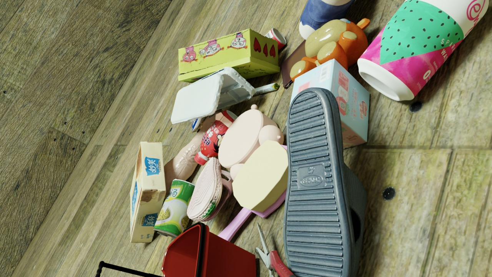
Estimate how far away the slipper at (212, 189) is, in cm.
70.3
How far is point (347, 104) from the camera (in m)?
0.486
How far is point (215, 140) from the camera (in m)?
0.779
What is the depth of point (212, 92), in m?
0.761
